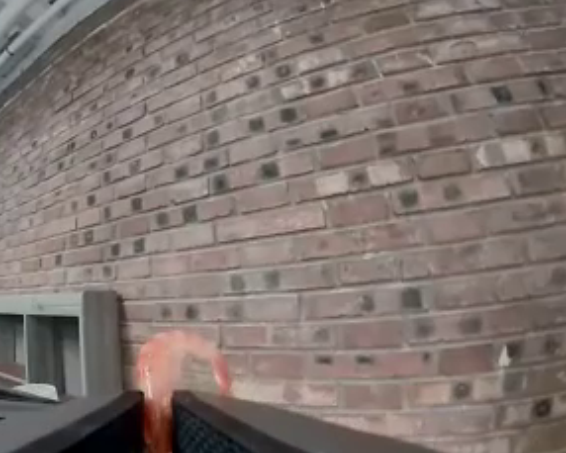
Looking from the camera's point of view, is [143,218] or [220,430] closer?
[220,430]

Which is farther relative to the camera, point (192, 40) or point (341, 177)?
point (192, 40)

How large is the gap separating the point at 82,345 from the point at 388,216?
2.285 feet

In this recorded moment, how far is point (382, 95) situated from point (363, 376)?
546mm

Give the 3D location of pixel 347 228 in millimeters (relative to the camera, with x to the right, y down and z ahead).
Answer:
(123, 3, 612)

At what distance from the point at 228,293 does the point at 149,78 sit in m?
0.683

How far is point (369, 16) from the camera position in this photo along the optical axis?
0.677 m

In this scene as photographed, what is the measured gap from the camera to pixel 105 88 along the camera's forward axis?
0.851m

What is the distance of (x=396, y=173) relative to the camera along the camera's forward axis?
61.1 centimetres

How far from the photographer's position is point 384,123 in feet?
2.070

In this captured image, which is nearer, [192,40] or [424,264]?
[424,264]

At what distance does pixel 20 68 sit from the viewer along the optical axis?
107.2 cm

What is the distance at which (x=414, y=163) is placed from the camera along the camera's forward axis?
23.88 inches

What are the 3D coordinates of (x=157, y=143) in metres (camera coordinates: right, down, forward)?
(-0.324, -0.233, 0.751)

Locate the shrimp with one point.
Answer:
(157, 366)

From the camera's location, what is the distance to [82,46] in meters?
0.942

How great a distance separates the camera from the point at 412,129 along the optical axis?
0.617m

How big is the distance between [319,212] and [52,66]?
51.52 inches
